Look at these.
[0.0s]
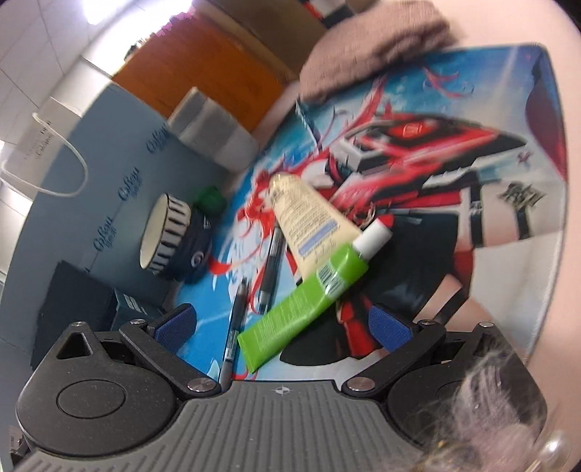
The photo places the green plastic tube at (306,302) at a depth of 18.5 cm.
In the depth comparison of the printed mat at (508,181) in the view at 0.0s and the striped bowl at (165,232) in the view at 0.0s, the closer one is the printed mat.
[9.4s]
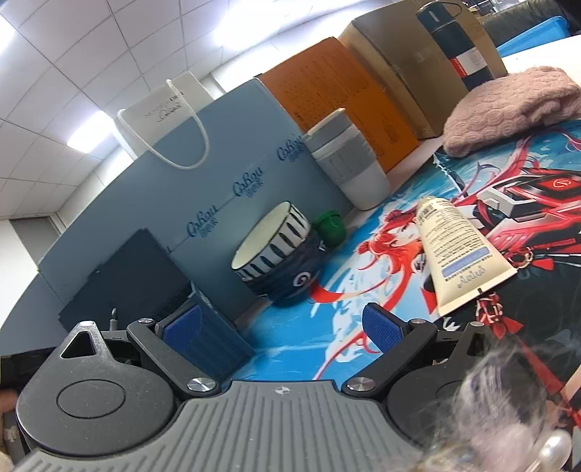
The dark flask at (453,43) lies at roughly 29.3 cm from the camera.
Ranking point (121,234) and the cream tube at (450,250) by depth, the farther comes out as point (121,234).
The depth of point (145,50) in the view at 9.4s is 194.8 cm.
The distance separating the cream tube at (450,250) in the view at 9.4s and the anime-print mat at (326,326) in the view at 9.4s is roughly 12.5 cm.
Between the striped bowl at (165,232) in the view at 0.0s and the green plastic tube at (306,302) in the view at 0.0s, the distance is 20.5 cm.
